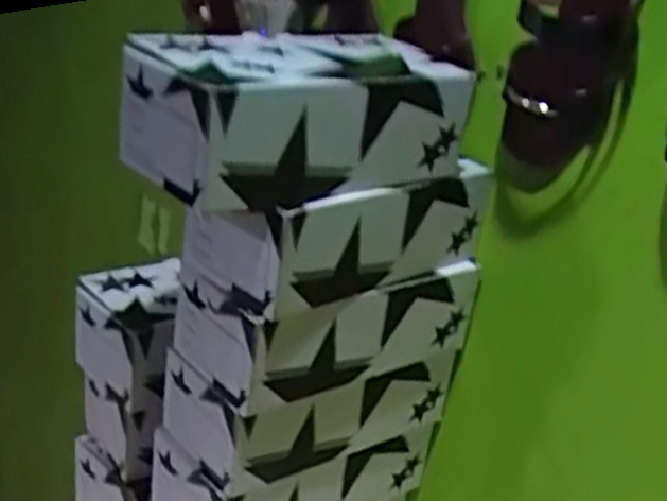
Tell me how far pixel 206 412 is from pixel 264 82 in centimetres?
31.3

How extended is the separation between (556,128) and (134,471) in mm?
546

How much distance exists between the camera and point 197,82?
1.833 feet

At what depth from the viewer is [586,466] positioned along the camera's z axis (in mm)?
784

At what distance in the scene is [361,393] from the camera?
2.581 feet

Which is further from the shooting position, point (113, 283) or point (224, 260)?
point (113, 283)

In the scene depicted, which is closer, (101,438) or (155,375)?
(155,375)

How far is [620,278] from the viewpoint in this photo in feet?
2.342

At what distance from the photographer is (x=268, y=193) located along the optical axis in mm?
609

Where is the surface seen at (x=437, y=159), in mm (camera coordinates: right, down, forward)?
(89, -78, 727)

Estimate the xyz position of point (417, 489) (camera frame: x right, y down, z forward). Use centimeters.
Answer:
(9.3, 26.7, 94.4)

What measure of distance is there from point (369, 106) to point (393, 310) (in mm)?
203

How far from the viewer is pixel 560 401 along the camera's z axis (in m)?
0.797

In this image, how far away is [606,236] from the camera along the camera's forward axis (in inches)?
28.42

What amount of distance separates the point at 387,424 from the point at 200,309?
0.234 metres

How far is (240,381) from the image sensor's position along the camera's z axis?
0.693 metres

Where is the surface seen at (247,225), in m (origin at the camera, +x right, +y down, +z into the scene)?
(-0.064, -0.019, 0.626)

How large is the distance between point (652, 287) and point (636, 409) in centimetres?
11.7

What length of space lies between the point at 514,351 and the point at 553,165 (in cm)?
19.3

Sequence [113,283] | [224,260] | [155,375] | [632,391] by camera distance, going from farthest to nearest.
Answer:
[113,283]
[155,375]
[632,391]
[224,260]

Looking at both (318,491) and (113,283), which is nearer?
(318,491)

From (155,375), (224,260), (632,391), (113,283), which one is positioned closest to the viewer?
(224,260)

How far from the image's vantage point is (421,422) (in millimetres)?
884
